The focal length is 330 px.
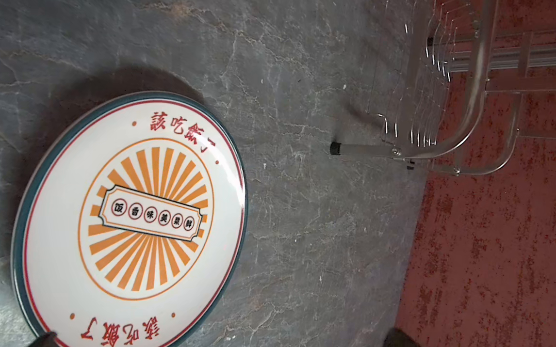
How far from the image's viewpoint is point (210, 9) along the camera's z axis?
26.0 cm

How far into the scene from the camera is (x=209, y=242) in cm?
28.0

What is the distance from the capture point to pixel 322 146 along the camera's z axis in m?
0.432

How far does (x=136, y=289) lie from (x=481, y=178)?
823 millimetres

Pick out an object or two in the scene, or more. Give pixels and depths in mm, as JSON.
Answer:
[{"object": "flat sunburst plate", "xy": [131, 227], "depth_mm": 217}]

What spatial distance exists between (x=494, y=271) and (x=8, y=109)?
2.909 feet

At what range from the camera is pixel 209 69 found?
0.880 ft

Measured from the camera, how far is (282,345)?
0.420 meters

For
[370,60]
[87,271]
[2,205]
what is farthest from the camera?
[370,60]

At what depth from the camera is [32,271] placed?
0.161 metres

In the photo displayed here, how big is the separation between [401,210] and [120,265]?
60.4 centimetres

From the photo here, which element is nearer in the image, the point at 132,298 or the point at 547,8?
the point at 132,298

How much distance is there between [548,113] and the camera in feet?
2.633

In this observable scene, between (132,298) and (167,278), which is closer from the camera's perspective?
(132,298)

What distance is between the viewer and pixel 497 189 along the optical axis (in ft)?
2.669

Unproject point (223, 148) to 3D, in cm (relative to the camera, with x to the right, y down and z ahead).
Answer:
(-4.7, -2.0, 26.8)

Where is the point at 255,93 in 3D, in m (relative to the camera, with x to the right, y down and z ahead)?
(-0.024, -0.073, 0.318)

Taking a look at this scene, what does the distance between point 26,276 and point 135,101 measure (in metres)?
0.111
